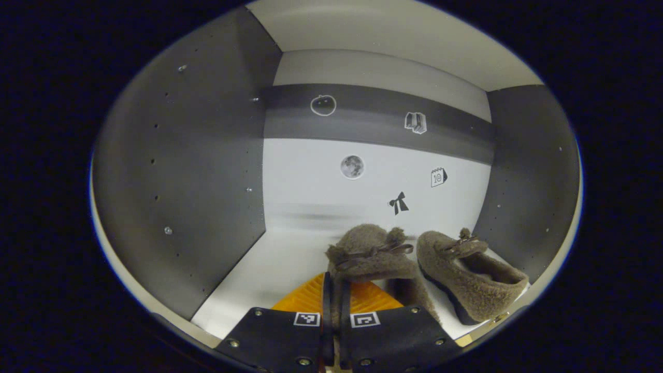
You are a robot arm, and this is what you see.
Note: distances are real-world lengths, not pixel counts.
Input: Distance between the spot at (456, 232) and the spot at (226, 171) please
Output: Approximately 51.6 cm.
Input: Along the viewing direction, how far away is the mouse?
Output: I don't see any mouse in this image.
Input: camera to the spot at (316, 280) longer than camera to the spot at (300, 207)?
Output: No.
